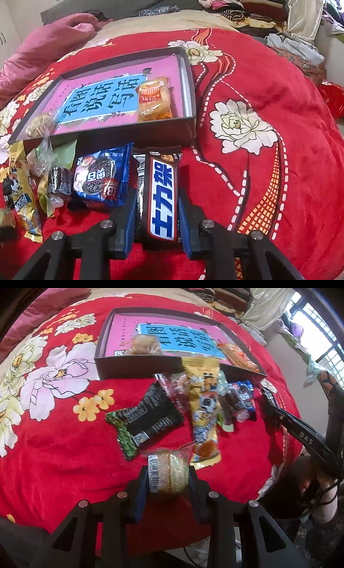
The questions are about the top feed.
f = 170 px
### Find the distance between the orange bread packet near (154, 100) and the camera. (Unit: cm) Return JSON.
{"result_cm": 17.6}

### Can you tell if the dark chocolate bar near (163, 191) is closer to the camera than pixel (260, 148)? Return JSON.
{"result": true}

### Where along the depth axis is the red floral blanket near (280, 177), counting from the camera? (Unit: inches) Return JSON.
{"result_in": 5.2}

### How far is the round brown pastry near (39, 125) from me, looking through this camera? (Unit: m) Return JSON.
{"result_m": 0.186}

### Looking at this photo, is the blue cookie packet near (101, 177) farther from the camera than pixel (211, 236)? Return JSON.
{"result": true}

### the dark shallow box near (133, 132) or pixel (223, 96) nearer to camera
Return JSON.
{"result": "dark shallow box near (133, 132)"}

